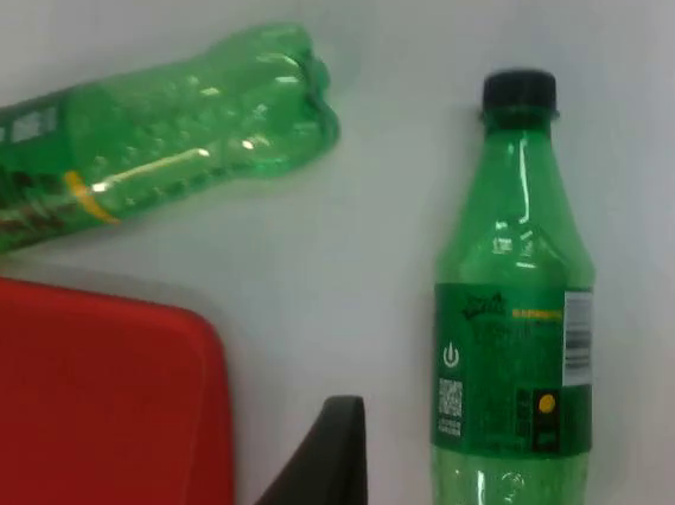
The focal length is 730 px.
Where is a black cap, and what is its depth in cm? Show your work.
Location: (515, 88)
Edges: (484, 89), (555, 91)
Apparent span = √((555 - 484)² + (91 - 89)²) = 71 px
Real span ≈ 2.8 cm
Distance = focal length · real span / apparent span = 730 · 2.8 / 71 = 28.8 cm
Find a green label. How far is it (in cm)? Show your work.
Location: (513, 346)
Edges: (511, 455), (515, 289)
Apparent span = √((515 - 511)² + (455 - 289)²) = 166 px
Real span ≈ 5.7 cm
Distance = focal length · real span / apparent span = 730 · 5.7 / 166 = 25.1 cm
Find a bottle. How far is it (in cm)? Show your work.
Location: (515, 274)
Edges: (436, 292), (590, 296)
Apparent span = √((590 - 436)² + (296 - 292)²) = 154 px
Real span ≈ 5.6 cm
Distance = focal length · real span / apparent span = 730 · 5.6 / 154 = 26.5 cm
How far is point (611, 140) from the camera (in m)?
0.311
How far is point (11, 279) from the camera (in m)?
0.345
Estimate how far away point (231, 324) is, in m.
0.332
